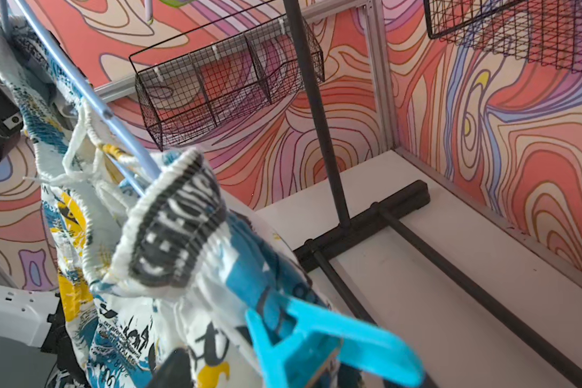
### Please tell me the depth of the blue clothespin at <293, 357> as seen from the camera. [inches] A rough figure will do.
3 inches.

